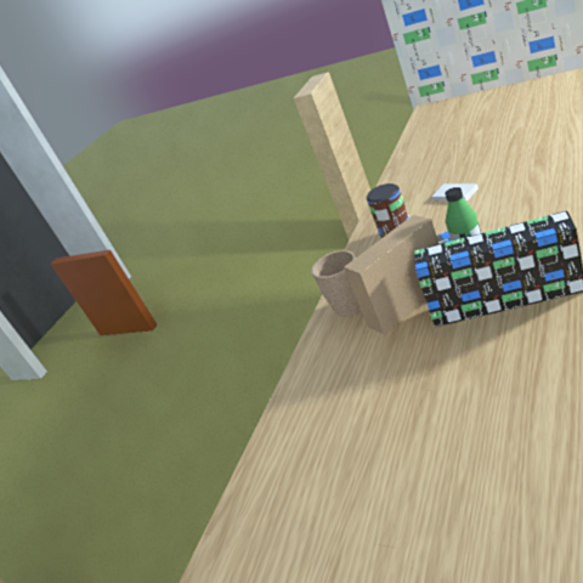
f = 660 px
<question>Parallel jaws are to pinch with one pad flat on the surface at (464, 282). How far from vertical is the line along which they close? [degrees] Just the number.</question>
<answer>90</answer>
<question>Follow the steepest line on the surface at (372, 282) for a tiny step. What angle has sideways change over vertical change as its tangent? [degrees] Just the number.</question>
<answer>0</answer>
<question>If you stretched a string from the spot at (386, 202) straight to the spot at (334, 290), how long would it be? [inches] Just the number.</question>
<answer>10.3</answer>
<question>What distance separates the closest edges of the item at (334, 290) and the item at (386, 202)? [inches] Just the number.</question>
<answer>6.7</answer>
